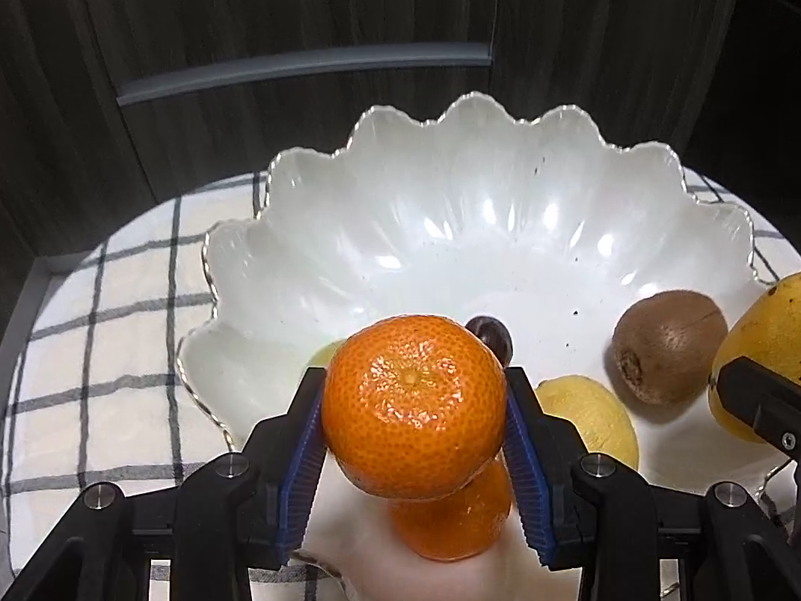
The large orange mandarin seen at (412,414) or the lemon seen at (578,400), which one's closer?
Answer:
I'd say the large orange mandarin.
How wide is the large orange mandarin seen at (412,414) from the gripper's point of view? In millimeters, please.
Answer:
Roughly 40 mm.
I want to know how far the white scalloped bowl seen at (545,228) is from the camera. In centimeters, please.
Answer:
Around 28.3 cm.
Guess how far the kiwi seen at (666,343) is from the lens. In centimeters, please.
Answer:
18.3 cm or so.
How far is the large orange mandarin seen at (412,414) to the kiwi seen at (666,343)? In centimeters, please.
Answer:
They're about 14.7 cm apart.
